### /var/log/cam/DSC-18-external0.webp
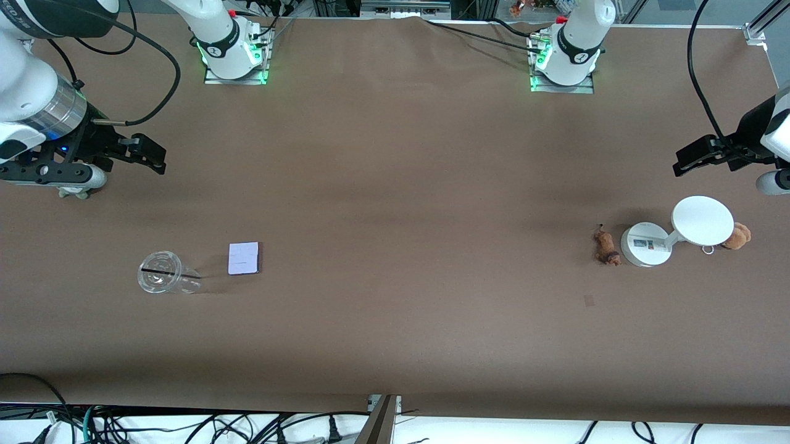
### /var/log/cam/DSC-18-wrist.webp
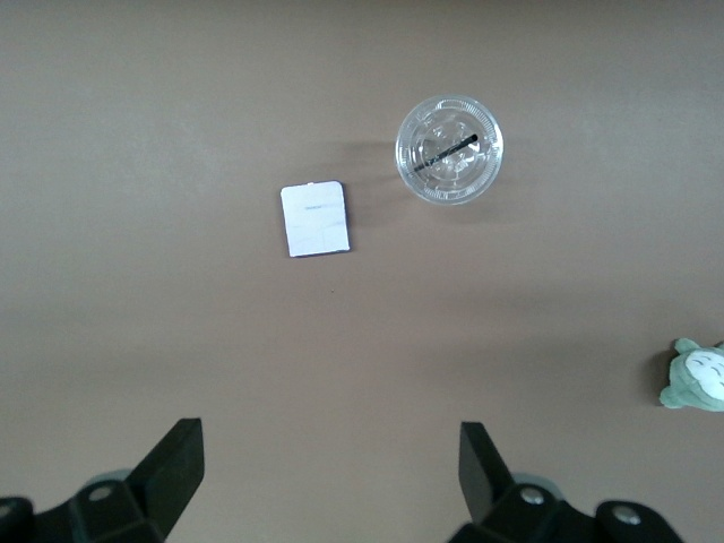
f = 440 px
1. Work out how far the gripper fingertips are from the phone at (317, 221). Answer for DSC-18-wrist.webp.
~0.394 m
